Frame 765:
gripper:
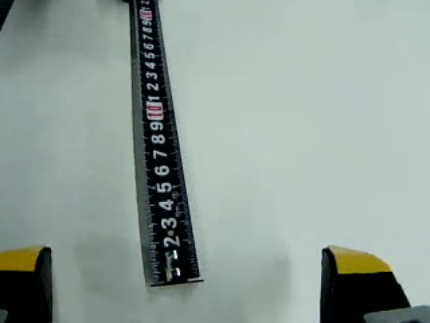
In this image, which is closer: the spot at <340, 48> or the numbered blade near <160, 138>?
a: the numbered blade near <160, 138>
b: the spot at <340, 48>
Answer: a
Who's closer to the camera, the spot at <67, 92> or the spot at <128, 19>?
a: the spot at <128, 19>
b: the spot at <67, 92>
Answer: b
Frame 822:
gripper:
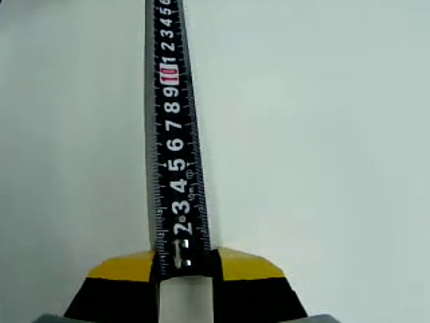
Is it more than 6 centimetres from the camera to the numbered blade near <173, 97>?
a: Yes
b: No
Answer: a
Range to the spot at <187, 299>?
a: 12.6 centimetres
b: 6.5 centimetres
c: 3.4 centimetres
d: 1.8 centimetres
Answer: a
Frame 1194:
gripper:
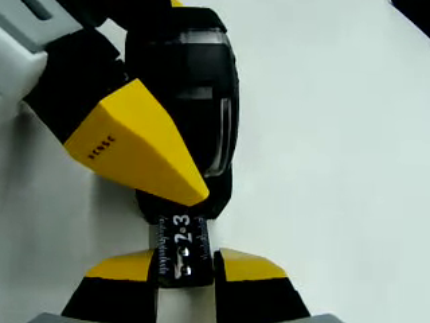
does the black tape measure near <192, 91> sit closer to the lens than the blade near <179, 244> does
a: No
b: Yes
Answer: b
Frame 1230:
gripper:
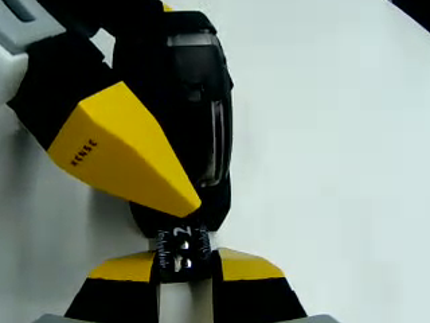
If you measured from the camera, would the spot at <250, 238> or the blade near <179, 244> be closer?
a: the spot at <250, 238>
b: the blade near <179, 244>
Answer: b
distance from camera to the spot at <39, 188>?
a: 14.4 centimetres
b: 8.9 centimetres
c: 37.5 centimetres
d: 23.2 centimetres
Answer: a
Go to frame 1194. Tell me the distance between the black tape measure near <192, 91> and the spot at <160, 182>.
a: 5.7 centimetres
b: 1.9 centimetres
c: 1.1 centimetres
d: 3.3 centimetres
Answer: d
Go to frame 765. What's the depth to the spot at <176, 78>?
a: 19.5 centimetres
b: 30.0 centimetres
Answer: a
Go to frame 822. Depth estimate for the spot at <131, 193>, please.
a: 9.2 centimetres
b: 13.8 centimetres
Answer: b
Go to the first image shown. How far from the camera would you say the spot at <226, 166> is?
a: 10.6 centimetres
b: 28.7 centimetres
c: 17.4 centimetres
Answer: c
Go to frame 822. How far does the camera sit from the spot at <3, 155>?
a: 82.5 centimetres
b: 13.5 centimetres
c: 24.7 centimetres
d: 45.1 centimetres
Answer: b
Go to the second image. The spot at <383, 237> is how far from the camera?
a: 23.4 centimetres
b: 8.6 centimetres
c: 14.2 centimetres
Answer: c
